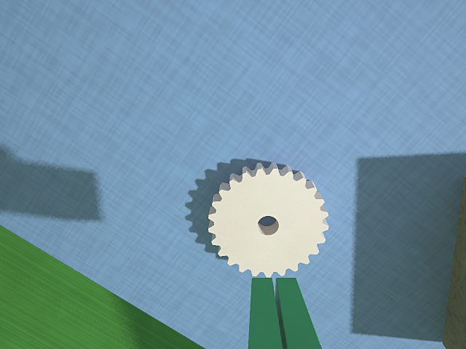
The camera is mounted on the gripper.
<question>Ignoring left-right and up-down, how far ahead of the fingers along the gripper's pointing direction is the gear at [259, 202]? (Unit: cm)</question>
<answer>5.0 cm</answer>
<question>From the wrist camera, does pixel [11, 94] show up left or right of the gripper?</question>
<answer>left</answer>
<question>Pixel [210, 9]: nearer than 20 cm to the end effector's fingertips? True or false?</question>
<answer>true</answer>
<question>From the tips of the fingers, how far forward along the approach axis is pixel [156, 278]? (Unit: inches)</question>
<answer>2.3 in</answer>
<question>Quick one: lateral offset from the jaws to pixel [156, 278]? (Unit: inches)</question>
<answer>left: 1.9 in</answer>
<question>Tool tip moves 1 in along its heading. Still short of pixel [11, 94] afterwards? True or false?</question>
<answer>true</answer>
